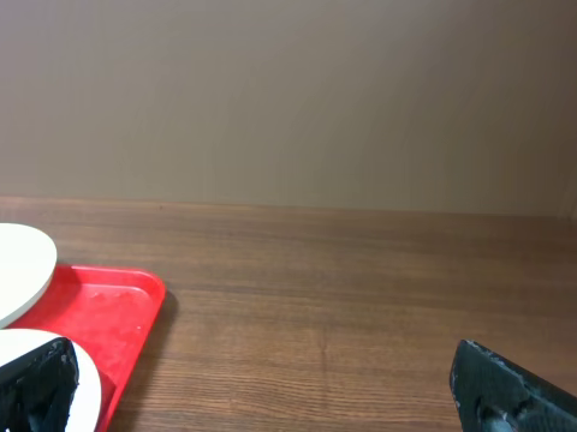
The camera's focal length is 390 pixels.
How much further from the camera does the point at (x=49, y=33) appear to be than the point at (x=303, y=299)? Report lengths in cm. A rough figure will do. 9 centimetres
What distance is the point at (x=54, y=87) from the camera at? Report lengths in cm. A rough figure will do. 54 centimetres
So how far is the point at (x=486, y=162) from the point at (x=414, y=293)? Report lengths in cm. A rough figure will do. 30 centimetres
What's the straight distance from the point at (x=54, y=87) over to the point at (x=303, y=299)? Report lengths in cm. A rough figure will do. 47 centimetres
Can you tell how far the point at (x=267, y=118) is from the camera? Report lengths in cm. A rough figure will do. 58 centimetres
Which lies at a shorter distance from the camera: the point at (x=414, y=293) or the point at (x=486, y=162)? The point at (x=414, y=293)
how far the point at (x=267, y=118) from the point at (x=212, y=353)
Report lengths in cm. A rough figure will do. 36 centimetres
